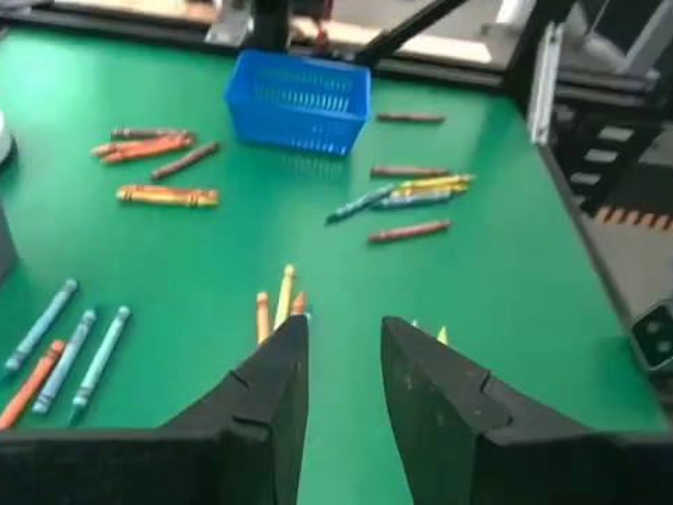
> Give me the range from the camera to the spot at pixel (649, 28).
205.2 cm
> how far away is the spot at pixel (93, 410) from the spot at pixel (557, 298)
38.6 cm
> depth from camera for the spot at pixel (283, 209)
43.9 cm
